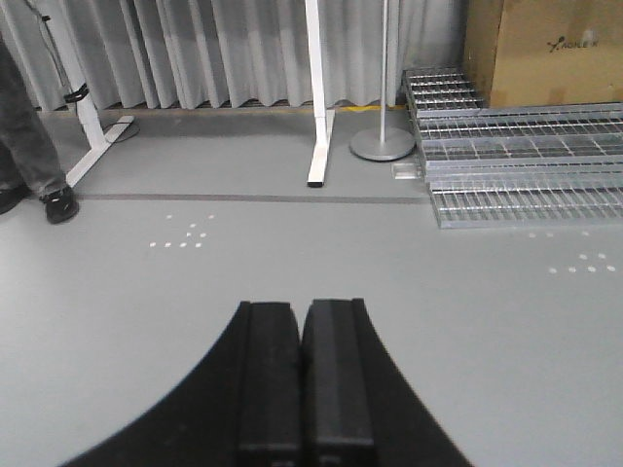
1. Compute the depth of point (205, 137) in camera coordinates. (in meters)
2.285 m
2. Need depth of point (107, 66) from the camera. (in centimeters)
249.0 cm
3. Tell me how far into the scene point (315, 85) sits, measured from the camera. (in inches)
74.3 in
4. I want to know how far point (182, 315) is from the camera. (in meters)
1.348 m
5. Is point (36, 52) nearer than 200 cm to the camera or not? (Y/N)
N
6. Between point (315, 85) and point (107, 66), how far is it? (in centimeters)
123.8 cm
